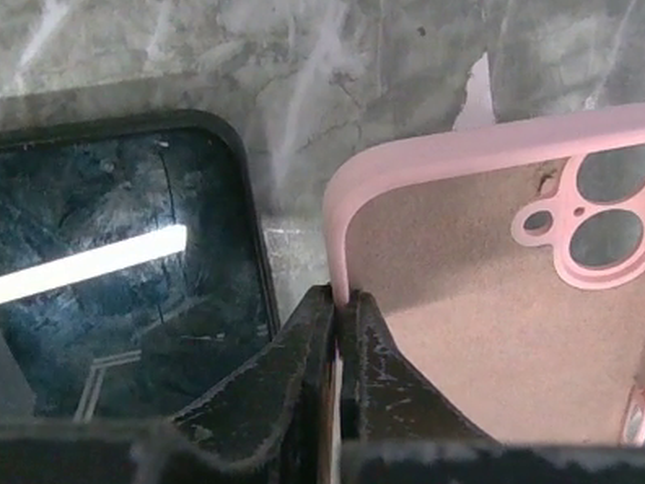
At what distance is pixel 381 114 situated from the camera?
160mm

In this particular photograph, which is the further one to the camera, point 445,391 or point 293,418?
point 445,391

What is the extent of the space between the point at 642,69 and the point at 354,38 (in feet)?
0.229

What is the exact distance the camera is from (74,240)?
158 mm

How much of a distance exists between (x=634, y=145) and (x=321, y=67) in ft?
0.221

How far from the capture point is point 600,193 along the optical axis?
0.134 metres

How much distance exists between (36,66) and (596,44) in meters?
0.123

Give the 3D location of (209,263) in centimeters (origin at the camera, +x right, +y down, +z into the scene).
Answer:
(-2.6, 0.5, 16.4)

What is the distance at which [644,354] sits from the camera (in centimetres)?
16.3

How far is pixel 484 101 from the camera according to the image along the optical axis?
16.0cm

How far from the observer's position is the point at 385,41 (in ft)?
0.500

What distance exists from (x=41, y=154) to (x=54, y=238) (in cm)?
2.0

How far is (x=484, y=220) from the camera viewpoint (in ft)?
0.444

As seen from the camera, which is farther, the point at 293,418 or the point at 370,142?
the point at 370,142

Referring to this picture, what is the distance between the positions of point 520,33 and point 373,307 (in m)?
0.073

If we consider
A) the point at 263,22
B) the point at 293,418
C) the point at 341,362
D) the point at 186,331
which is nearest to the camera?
the point at 293,418

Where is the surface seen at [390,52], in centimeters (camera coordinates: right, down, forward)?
(1.5, -4.2, 15.4)

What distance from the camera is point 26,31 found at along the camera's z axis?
14.5cm

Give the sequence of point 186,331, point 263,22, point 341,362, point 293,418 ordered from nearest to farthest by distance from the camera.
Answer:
point 293,418 < point 341,362 < point 263,22 < point 186,331

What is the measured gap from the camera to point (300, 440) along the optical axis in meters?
0.078

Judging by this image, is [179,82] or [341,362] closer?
[341,362]

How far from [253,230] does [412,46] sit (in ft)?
0.179

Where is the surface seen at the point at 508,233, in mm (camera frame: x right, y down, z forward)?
(37, -2, 138)
